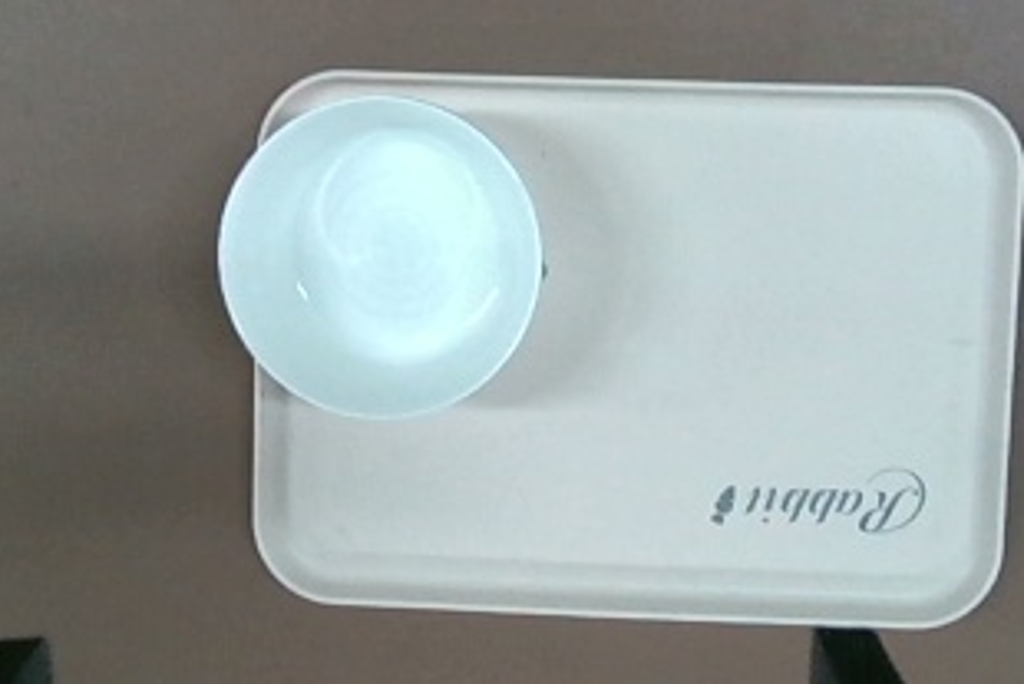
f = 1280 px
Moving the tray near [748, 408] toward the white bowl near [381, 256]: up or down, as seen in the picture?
up
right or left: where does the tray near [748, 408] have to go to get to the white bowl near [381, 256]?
left
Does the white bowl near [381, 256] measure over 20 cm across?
No
